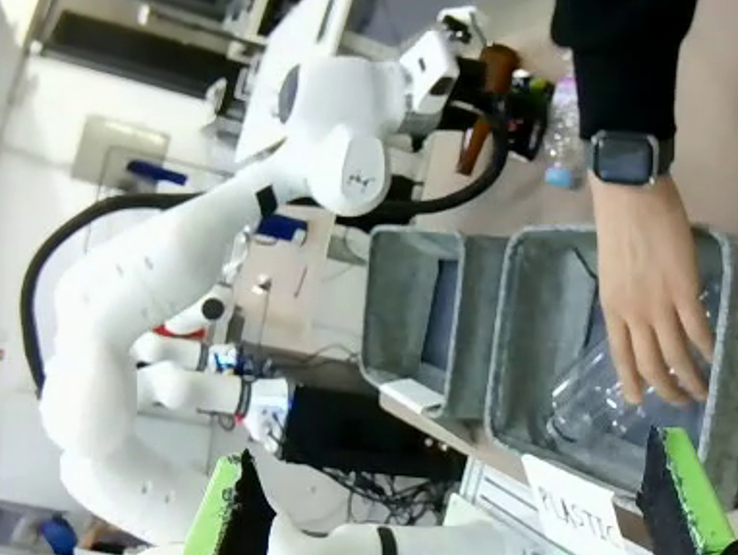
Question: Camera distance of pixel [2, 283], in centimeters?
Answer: ~493.3cm

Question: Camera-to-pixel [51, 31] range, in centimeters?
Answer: ~527.0cm

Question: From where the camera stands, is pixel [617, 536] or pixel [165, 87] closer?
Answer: Pixel [617, 536]

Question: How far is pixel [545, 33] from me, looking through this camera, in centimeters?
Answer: ~91.7cm

